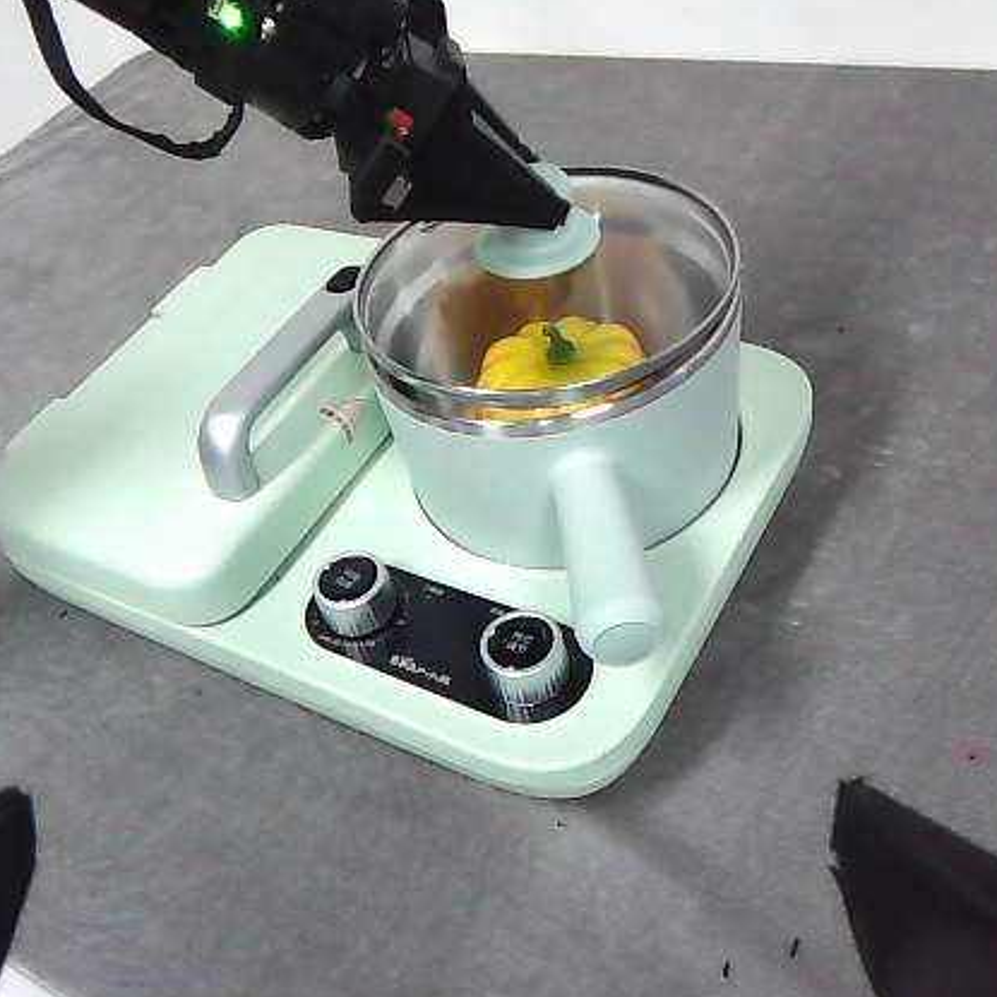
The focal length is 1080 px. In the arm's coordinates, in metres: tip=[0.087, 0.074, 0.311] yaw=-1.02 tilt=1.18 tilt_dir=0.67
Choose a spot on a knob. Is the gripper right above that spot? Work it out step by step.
Knob: at (356, 594)
Spot straight below the gripper: below the picture
Gap right in the picture ≈ -0.093 m
Gap up in the picture ≈ 0.250 m
Picture right, in the arm's axes = (cos(yaw), sin(yaw)) = (cos(-1.02), sin(-1.02)) = (0.523, -0.852)
Picture up, in the arm's axes = (-sin(yaw), cos(yaw)) = (0.852, 0.523)
Move = gap right × picture right + gap up × picture up = -0.093 × (0.523, -0.852) + 0.250 × (0.852, 0.523) = (0.164, 0.210) m
New position = tip + move = (0.087, 0.074) + (0.164, 0.210) = (0.251, 0.284) m
Length of the move = √(0.164² + 0.210²) = 0.266 m
Lined up (within 0.02 m)? 0.266 ≥ 0.02, so no
